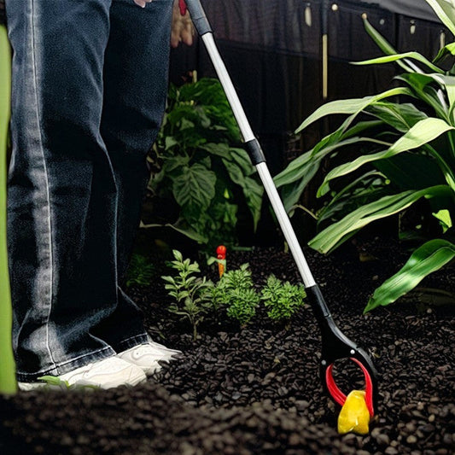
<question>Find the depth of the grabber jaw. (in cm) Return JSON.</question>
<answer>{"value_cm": 168}</answer>
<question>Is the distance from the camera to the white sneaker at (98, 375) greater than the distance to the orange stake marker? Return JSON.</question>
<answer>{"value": false}</answer>
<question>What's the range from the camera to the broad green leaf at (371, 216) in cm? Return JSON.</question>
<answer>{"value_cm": 202}</answer>
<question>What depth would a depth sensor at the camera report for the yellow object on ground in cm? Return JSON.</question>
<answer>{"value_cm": 158}</answer>
